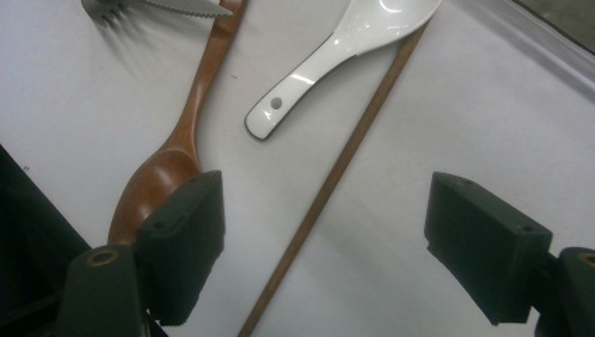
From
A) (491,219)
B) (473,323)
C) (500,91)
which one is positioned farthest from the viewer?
(500,91)

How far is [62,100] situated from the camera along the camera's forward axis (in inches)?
6.72

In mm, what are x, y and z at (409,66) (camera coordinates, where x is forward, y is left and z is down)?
(172, -63, -58)

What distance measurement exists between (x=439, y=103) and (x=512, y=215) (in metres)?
0.111

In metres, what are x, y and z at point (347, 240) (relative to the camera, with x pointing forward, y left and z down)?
(0.154, -0.025, 0.036)

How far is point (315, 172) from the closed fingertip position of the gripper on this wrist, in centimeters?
4.9

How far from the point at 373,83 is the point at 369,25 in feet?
0.109

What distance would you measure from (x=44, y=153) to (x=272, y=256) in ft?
0.447

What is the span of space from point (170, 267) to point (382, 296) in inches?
4.52

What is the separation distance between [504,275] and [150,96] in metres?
0.177

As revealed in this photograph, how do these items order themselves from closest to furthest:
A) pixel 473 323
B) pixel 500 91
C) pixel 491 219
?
pixel 491 219
pixel 473 323
pixel 500 91

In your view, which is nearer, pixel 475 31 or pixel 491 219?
pixel 491 219

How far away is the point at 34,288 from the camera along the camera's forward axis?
0.182 m

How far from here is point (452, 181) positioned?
0.294ft

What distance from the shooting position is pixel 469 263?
0.261 ft

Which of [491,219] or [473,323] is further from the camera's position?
[473,323]

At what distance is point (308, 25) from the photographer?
0.178 meters

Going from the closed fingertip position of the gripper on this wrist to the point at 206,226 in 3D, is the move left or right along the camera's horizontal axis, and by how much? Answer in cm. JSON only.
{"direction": "left", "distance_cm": 3.4}

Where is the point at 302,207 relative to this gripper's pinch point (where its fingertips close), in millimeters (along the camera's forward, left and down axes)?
(45, 6, 13)

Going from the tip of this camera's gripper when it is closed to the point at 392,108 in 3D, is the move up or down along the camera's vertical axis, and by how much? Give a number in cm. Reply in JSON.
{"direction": "up", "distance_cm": 3.9}

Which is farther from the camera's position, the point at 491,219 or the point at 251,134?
the point at 251,134

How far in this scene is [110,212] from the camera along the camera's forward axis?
15.8 centimetres

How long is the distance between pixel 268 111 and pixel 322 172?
0.140ft

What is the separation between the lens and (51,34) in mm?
180

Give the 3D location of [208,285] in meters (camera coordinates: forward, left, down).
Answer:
(0.151, 0.044, 0.058)

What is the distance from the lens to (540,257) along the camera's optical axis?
0.213ft

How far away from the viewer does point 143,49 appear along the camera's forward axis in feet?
0.579
